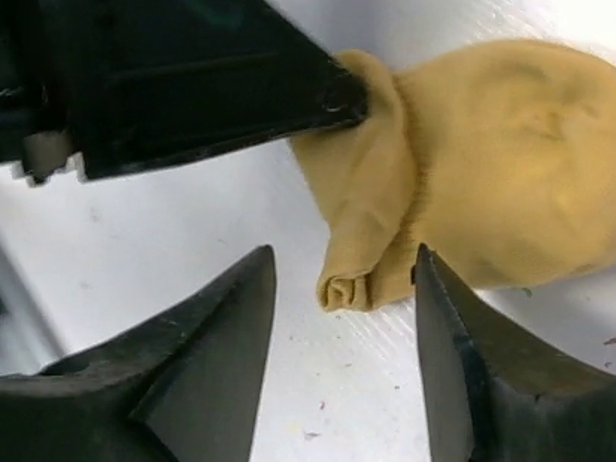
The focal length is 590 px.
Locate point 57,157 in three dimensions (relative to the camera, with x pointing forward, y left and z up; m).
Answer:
(0.126, 0.052, 0.016)

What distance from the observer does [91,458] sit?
0.06 meters

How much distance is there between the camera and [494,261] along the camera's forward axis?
0.542ft

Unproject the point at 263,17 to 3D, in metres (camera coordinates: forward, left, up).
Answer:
(0.154, 0.012, 0.057)

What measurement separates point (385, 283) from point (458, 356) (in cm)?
10.9

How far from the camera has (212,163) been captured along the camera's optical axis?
0.836ft

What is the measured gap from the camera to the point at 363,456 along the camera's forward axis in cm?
22.0

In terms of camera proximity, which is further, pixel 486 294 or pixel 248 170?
pixel 248 170

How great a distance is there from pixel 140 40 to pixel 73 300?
9.01 inches

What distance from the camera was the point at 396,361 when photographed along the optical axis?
0.677 ft

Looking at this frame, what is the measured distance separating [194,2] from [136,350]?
93mm

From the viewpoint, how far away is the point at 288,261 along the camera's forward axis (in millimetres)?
233

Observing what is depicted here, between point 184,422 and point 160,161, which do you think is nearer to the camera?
point 184,422

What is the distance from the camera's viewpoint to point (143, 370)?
0.256 feet

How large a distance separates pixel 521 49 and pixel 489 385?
0.11 m

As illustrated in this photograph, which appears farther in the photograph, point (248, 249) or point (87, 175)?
point (248, 249)

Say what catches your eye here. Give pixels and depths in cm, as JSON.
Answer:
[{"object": "sock", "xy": [531, 164], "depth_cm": 15.3}]

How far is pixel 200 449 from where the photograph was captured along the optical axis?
0.09m
